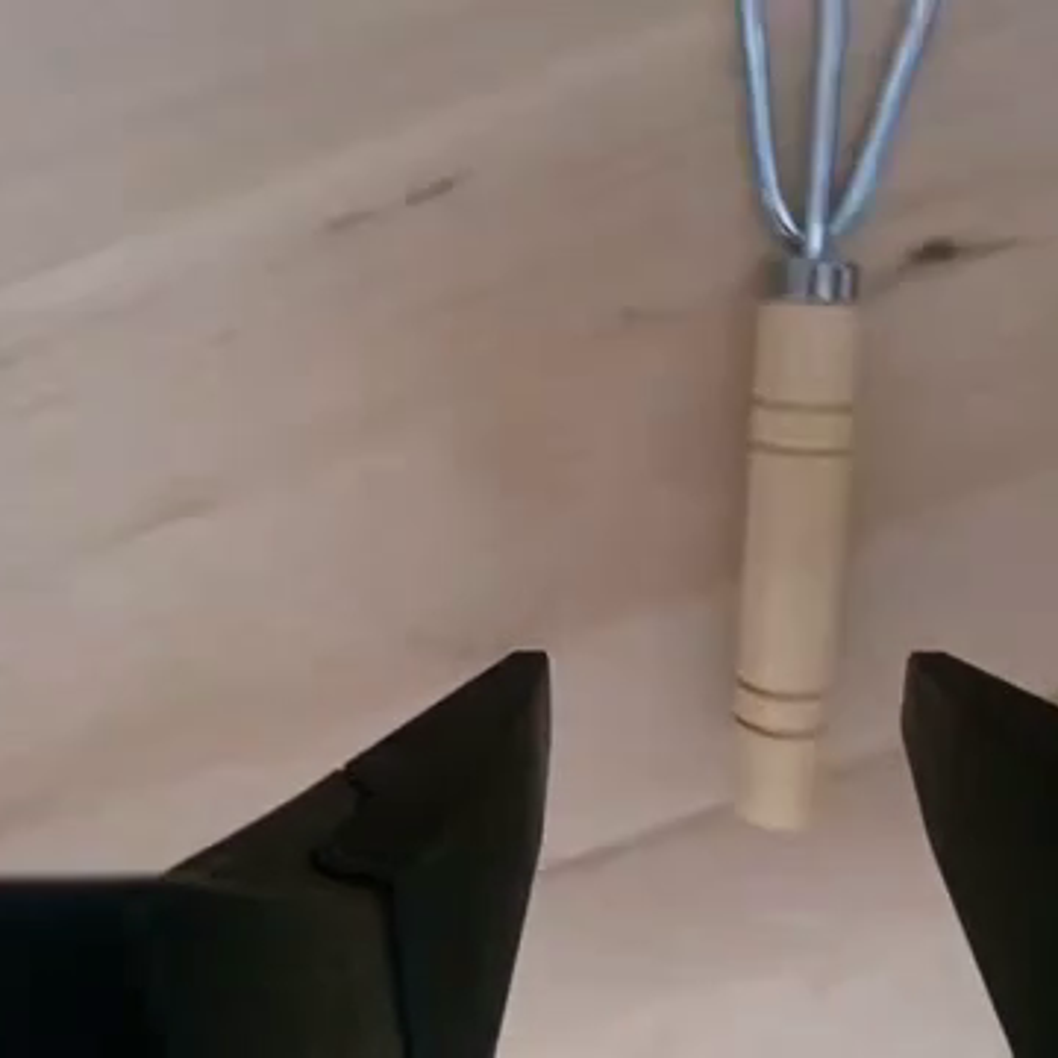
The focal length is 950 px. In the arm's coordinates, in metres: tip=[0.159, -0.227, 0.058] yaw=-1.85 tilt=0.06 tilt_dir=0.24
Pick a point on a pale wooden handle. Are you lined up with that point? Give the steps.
Pale wooden handle: at (792, 545)
Going straight down, the gripper lands at: (715, 528)
Error right in the image ~ 0.012 m
Error up in the image ~ 0.001 m
Image right, in the arm's axes = (cos(yaw), sin(yaw)) = (cos(-1.85), sin(-1.85)) = (-0.276, -0.961)
Image up, in the arm's axes = (-sin(yaw), cos(yaw)) = (0.961, -0.276)
Move = error right * image right + error up * image up = 0.012 * (-0.276, -0.961) + 0.001 * (0.961, -0.276) = (-0.002, -0.012) m
Goal = tip + move = (0.159, -0.227) + (-0.002, -0.012) = (0.157, -0.239) m
Distance to move = sqrt((-0.002)**2 + (-0.012)**2) = 0.012 m
Lined up (within 0.02 m)? 0.012 < 0.02, so yes
